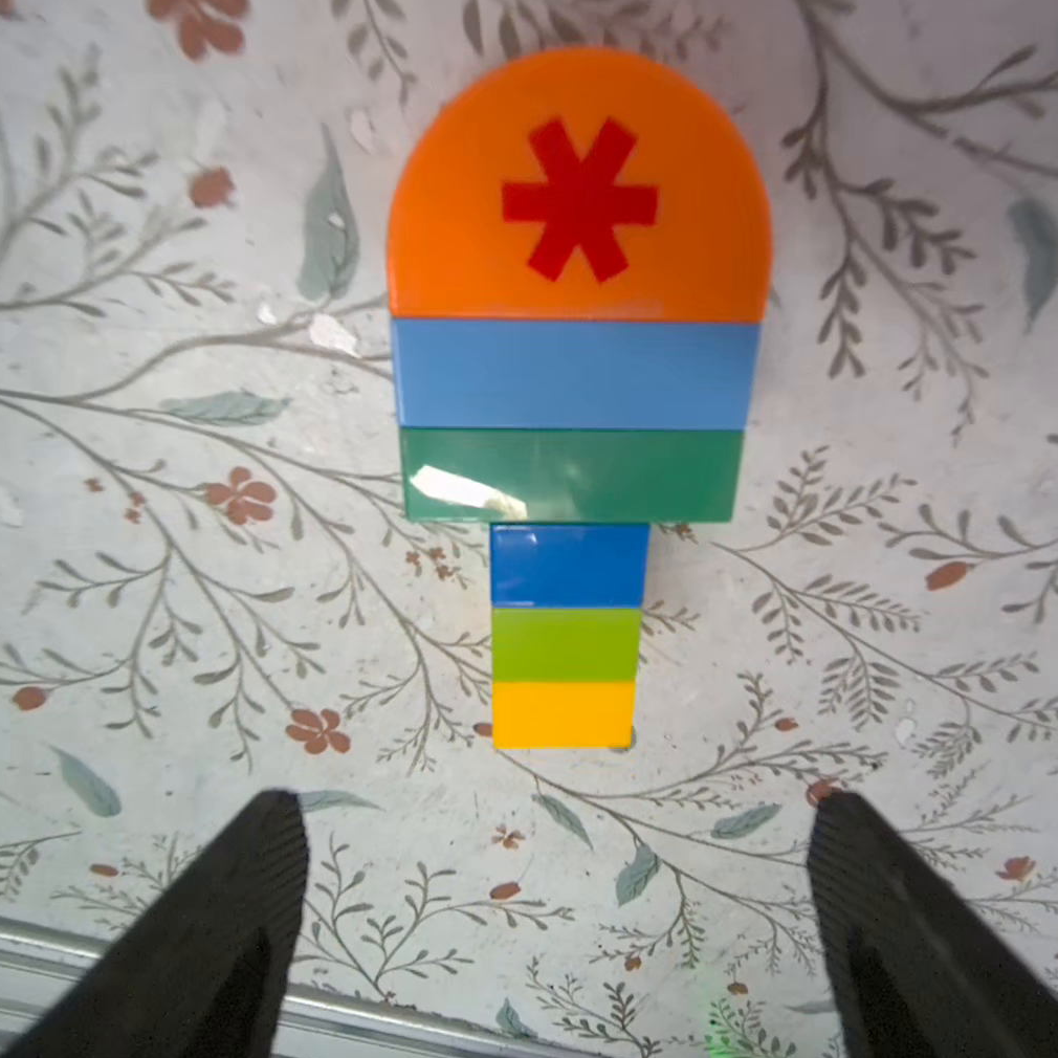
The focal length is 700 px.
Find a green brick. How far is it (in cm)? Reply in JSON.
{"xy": [580, 478], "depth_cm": 12.6}
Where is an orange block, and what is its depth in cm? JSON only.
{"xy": [685, 268], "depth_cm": 11.3}
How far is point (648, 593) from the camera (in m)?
0.185
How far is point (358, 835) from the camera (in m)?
0.223
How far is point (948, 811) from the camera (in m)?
0.226
